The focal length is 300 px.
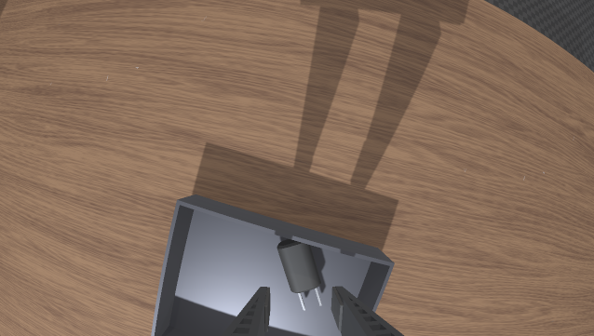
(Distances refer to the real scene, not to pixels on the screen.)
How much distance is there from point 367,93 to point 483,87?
112 millimetres

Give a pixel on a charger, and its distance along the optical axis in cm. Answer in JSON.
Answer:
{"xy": [299, 267], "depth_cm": 19.9}

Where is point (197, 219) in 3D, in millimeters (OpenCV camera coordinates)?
(-74, 38, 216)

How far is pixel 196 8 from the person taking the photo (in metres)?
0.219

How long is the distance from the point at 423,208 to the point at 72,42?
1.147ft

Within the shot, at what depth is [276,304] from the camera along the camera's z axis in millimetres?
217

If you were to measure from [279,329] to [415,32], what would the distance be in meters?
0.269

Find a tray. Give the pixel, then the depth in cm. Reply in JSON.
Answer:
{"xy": [244, 262], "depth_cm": 21.7}

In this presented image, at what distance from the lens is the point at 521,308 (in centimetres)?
22.8

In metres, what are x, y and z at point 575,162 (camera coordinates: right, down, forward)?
(0.304, -0.012, 0.230)

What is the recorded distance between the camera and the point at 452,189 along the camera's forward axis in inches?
8.84

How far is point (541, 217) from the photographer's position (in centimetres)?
22.8

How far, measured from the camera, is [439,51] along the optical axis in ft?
0.736

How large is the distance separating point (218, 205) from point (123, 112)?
0.115 metres

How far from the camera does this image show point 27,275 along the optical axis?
0.213 metres

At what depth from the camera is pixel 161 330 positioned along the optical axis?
19.5 centimetres
